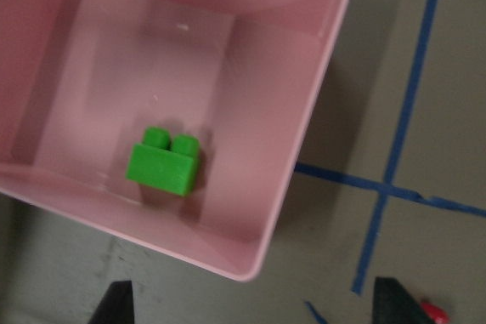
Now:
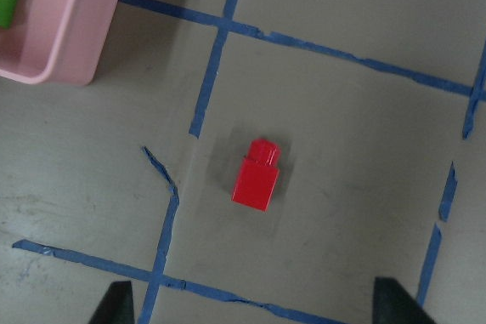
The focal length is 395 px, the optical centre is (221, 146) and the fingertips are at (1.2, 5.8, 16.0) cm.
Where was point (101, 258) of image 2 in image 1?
out of view
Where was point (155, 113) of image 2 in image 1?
[317, 270]
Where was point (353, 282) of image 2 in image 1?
out of view
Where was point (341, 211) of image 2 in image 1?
out of view
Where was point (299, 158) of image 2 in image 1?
[464, 321]
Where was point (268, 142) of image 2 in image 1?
[432, 304]
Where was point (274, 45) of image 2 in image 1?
[435, 209]
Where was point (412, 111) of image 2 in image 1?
out of view
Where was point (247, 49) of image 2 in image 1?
[408, 212]
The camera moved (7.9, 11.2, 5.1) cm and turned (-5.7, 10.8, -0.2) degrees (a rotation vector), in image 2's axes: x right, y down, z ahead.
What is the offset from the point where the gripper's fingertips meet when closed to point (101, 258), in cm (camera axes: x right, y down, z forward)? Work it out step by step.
In image 1: out of view, so can't triangulate
Depth ≈ 36.2 cm
Right of the camera = (x − centre x) × depth / focal length = (101 − 221) × 36.2 / 395 = -11.0 cm
Down from the camera = (y − centre y) × depth / focal length = (258 − 146) × 36.2 / 395 = 10.3 cm
Offset = (right, down, depth) − fingertips = (-11.0, 10.3, 36.2) − (1.2, 5.8, 16.0) = (-12.2, 4.5, 20.2) cm
Between the fingers? no
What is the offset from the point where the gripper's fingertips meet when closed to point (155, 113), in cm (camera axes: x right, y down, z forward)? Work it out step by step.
In image 1: (317, 270)
Lens distortion: small
With the camera's turn undone = (317, 270) rotated by (5.7, -10.8, 0.2) degrees = (239, 225)
Shift in y = 225 − 113 = 112 px
Pixels from centre = 225 − 146 = 79 px
Depth = (focal length × move down − pixels from centre × move ahead) / shift = (395 × 11.2 − 79 × 5.1) / 112 = (4424 − 402.9) / 112 = 4021.1 / 112 = 35.9 cm
Right of the camera = (x − centre x) × depth / focal length = (155 − 221) × 35.9 / 395 = -6.0 cm
Down from the camera = (y − centre y) × depth / focal length = (113 − 146) × 35.9 / 395 = -3.0 cm
Offset = (right, down, depth) − fingertips = (-6.0, -3.0, 35.9) − (1.2, 5.8, 16.0) = (-7.2, -8.8, 19.9) cm
Between the fingers? no
